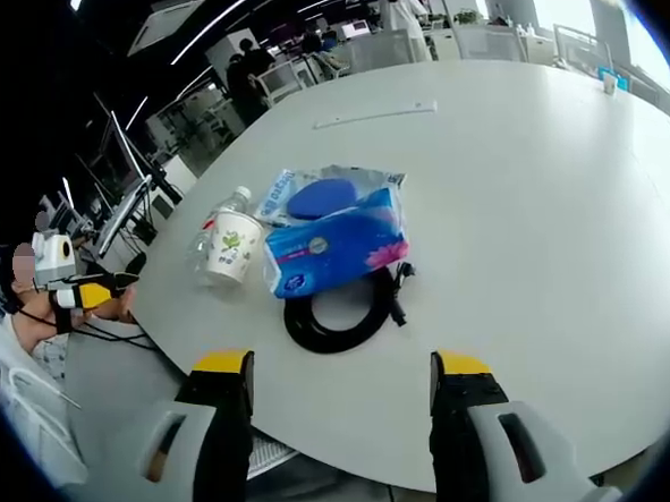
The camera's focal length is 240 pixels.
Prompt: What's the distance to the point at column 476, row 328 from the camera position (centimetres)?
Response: 15.9 centimetres

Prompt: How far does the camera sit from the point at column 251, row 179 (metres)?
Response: 0.487 metres

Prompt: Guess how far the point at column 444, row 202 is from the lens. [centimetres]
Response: 24.7 centimetres

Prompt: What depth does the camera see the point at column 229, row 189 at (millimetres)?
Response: 507 millimetres

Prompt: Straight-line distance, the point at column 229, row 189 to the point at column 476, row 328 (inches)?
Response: 21.3 inches

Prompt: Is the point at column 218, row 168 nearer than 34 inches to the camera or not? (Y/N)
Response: Y

